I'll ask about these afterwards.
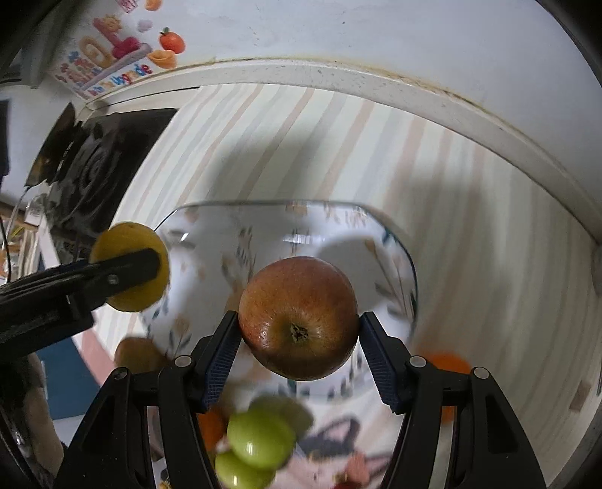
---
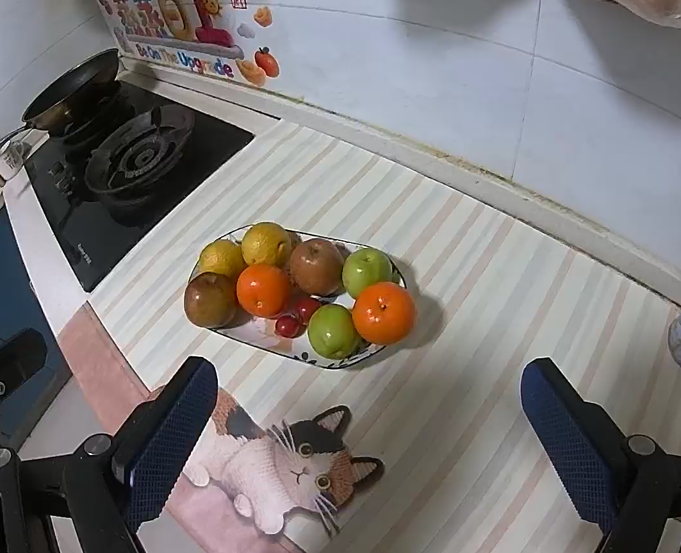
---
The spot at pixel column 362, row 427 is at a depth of 16 inches.
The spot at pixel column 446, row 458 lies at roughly 14 inches from the camera.
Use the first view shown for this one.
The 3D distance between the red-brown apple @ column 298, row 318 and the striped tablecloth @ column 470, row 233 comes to 8 inches.
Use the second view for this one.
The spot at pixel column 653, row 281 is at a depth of 15 inches.
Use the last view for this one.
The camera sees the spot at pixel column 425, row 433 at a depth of 15 inches.
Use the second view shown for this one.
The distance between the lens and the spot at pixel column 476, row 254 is 19 inches.
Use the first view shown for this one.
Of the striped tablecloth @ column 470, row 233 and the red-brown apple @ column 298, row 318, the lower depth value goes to the red-brown apple.
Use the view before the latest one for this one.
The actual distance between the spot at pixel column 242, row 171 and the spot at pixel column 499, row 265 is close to 12 inches.
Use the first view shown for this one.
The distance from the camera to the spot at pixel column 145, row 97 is 15 inches.
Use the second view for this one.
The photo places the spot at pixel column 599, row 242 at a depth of 17 inches.
